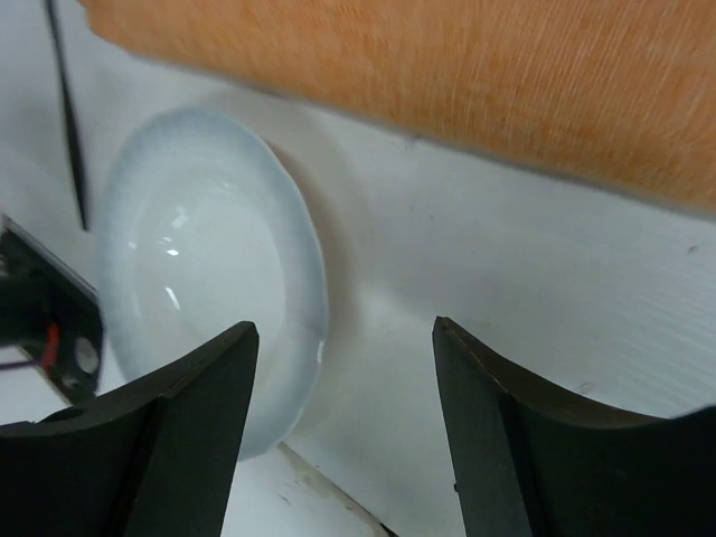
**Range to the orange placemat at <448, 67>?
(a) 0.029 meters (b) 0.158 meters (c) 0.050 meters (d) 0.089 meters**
b

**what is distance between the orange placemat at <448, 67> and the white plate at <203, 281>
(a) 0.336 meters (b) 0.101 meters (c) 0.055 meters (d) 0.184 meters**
d

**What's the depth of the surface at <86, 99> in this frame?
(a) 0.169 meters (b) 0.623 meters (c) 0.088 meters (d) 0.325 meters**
d

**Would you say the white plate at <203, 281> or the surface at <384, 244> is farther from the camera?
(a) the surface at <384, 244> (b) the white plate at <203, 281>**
b

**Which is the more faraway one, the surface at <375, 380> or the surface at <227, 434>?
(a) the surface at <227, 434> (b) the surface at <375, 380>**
b

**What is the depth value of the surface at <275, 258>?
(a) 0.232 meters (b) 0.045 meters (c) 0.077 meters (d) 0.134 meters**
a

